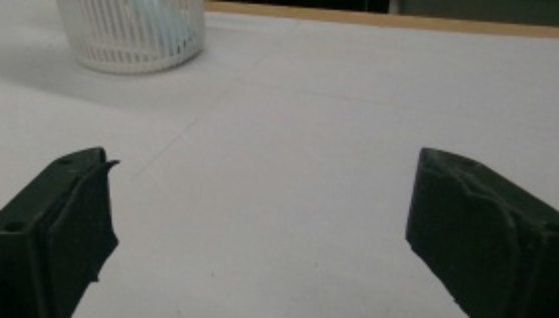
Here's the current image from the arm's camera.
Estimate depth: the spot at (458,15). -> 154.9 cm
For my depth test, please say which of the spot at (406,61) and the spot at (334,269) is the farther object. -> the spot at (406,61)
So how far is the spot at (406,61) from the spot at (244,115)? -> 14.6 cm
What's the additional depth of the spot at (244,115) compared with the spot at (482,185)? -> 20.8 cm
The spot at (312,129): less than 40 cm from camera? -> yep
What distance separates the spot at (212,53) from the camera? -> 38.4 cm
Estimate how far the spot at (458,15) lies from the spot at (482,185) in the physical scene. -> 164.0 cm
